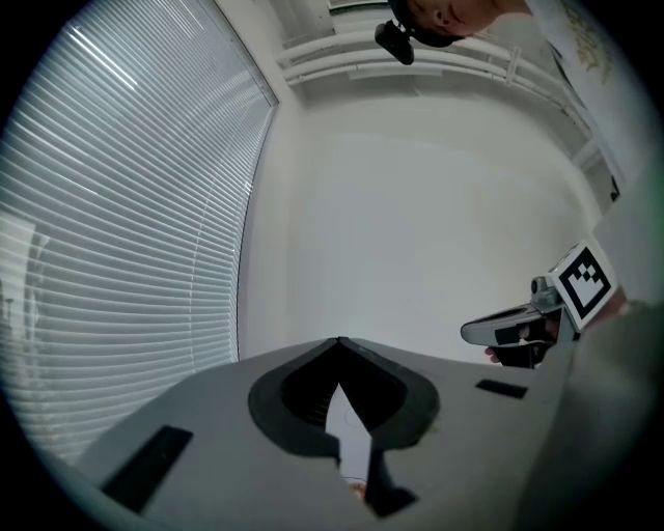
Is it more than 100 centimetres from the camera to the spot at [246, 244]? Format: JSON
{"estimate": false}
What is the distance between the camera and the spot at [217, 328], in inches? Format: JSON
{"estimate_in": 15.8}
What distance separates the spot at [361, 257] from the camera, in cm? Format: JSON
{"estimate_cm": 68.4}
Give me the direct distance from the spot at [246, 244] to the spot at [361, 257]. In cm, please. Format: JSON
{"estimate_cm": 47.2}
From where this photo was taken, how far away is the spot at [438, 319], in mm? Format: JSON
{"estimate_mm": 558}
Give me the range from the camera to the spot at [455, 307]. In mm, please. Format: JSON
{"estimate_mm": 548}
